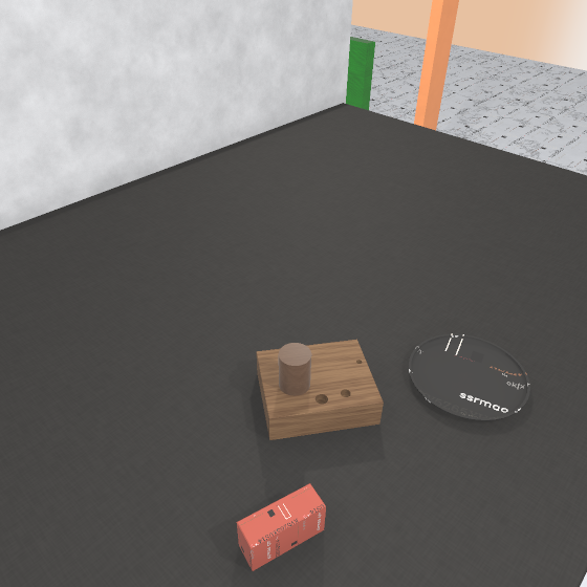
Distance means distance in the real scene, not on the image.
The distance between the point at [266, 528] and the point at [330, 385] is 18 centimeters.
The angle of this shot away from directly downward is 52°.
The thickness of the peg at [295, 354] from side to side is 4 centimeters.
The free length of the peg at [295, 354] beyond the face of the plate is 5 centimeters.
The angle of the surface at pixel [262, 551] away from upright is 0°.
